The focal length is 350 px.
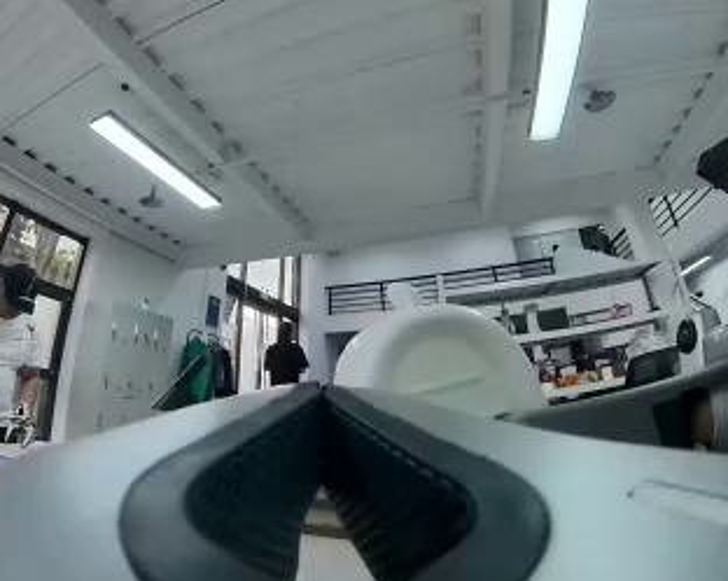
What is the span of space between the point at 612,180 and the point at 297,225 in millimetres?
3144

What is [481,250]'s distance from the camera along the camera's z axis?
484.2 centimetres

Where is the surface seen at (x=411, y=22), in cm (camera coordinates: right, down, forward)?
(29.5, -137.9, 151.6)

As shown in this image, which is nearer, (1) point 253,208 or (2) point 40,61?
(2) point 40,61

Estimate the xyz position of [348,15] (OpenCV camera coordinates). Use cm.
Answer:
(-3.9, -138.0, 144.4)

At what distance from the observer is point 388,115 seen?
2217mm

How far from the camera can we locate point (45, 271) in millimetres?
2720

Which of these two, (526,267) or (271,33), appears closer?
(271,33)

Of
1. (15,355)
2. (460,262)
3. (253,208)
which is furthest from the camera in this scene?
(460,262)

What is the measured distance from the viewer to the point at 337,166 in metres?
2.78

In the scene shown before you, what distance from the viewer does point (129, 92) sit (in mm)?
1719

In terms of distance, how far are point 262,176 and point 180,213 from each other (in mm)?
1257

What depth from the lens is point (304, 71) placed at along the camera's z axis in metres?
1.79

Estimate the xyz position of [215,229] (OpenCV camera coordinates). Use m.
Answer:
(-1.727, -0.677, 3.838)

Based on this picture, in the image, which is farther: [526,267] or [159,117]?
[526,267]

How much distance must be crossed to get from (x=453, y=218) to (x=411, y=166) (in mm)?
849

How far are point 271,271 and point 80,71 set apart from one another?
4.02 metres

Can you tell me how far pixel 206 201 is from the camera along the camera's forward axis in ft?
8.12

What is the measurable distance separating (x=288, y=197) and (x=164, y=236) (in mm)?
1938

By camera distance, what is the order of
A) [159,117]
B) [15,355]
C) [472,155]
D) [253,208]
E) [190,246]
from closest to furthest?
[15,355] → [159,117] → [472,155] → [253,208] → [190,246]

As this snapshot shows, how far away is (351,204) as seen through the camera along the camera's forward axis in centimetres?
341.4

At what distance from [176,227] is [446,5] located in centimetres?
361.4

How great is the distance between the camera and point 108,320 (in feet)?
9.26
